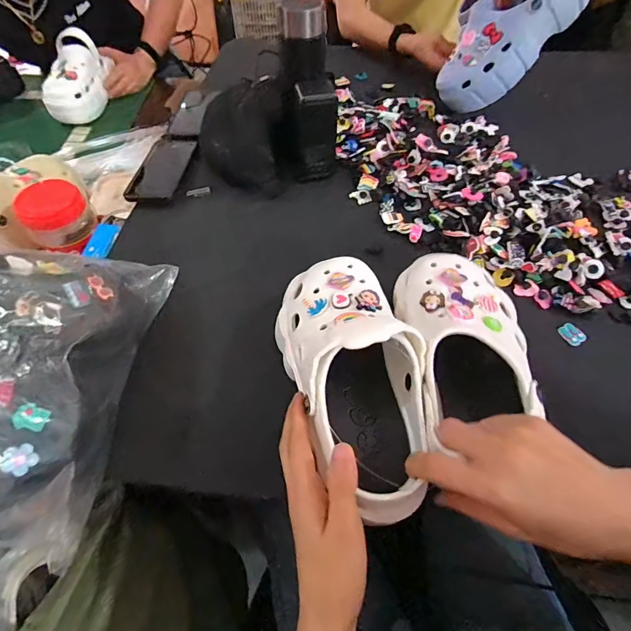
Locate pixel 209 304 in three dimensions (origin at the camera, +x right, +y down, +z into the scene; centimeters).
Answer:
(-14.7, -1.5, 53.7)

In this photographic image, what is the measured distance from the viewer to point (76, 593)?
1.106 feet

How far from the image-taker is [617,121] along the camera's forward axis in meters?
0.793

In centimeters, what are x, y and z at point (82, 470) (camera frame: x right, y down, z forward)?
(-19.8, 13.1, 32.7)

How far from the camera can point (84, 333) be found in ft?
1.140

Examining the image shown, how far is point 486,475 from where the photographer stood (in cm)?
25.0

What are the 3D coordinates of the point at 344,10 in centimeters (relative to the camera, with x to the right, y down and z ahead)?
(6.2, -65.6, 82.8)

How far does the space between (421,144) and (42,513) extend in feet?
2.218

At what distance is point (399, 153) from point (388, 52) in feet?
0.990

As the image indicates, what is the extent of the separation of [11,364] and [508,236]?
1.839 feet

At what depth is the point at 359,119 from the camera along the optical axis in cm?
69.1

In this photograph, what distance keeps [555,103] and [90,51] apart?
44.03 inches

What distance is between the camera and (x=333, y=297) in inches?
14.94

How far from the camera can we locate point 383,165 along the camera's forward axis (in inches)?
24.69

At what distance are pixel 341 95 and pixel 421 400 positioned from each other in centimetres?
66.1

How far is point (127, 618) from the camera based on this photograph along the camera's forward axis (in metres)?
0.361

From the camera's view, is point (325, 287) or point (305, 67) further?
point (305, 67)

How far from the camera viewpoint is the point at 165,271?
46.3 centimetres

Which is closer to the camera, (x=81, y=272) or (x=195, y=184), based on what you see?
(x=81, y=272)

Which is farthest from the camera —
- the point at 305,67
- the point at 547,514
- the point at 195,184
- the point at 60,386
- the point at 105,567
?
the point at 195,184

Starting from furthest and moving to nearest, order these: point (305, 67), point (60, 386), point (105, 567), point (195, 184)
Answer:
point (195, 184), point (305, 67), point (105, 567), point (60, 386)

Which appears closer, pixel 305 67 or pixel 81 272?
pixel 81 272

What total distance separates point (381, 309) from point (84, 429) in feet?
0.934
